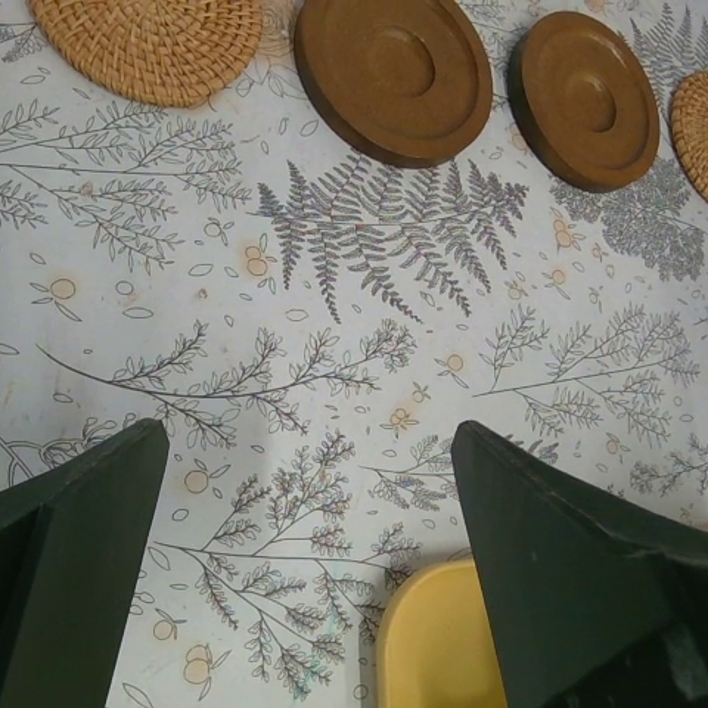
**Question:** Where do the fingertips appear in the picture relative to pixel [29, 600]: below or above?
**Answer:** The fingertips appear above pixel [29, 600] in the picture.

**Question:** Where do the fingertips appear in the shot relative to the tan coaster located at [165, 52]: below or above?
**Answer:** The fingertips appear below the tan coaster located at [165, 52] in the shot.

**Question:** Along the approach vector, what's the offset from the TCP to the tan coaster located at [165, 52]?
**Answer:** 17.6 cm or so.

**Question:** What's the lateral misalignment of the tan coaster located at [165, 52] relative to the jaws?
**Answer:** Roughly 6.3 cm to the left.

